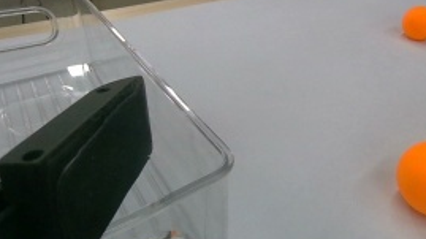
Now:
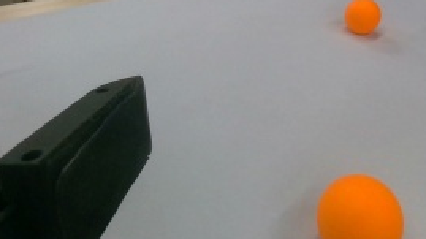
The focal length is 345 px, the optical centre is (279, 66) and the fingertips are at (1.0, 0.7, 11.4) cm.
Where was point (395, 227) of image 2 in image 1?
out of view
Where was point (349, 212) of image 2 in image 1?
out of view
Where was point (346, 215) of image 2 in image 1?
[425, 170]
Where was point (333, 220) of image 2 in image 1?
[412, 177]
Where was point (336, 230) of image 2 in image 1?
[415, 184]
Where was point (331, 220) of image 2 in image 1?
[410, 177]
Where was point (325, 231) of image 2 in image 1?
[404, 187]
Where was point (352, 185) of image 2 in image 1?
out of view
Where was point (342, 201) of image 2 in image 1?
[421, 160]
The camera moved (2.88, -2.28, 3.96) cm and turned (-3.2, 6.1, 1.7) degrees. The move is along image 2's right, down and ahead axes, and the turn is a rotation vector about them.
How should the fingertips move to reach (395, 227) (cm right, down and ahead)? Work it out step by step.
Same point in image 1: out of view, so can't triangulate
Depth ≈ 15.1 cm
Right of the camera = (x - centre x) · depth / focal length = (395 - 279) · 15.1 / 345 = 5.1 cm
Down from the camera = (y - centre y) · depth / focal length = (227 - 66) · 15.1 / 345 = 7.0 cm
From the fingertips = (right, down, depth) - fingertips = (5.1, 7.0, 15.1) - (1.0, 0.7, 11.4) = (4.1, 6.3, 3.7) cm
Between the fingers? no
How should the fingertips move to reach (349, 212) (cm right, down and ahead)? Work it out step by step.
Same point in image 1: out of view, so can't triangulate
Depth ≈ 15.1 cm
Right of the camera = (x - centre x) · depth / focal length = (349 - 279) · 15.1 / 345 = 3.1 cm
Down from the camera = (y - centre y) · depth / focal length = (212 - 66) · 15.1 / 345 = 6.4 cm
From the fingertips = (right, down, depth) - fingertips = (3.1, 6.4, 15.1) - (1.0, 0.7, 11.4) = (2.1, 5.7, 3.7) cm
Between the fingers? no
